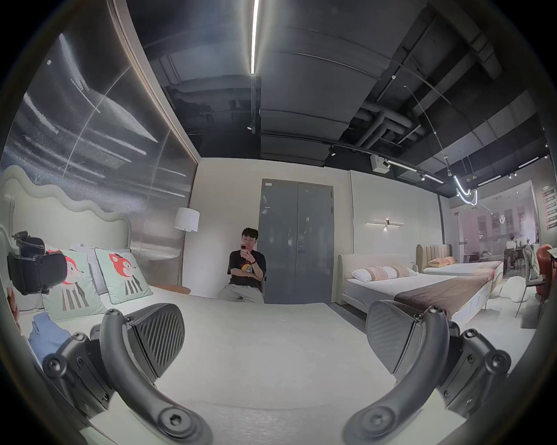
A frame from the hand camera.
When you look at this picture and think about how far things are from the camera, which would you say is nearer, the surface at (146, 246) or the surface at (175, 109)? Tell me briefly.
Going with the surface at (146, 246).
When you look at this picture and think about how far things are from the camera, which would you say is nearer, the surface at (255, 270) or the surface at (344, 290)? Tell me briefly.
Going with the surface at (255, 270).
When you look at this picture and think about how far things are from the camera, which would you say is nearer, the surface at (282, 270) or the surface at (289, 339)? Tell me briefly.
Going with the surface at (289, 339).
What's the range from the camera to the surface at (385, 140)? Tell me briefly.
Roughly 10.4 feet from the viewpoint.
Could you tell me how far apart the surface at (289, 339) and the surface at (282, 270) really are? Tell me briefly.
Close to 7.2 feet.
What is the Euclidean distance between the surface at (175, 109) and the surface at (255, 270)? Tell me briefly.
Estimated: 12.1 feet.
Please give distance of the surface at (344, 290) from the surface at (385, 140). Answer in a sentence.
My estimate is 11.7 feet.
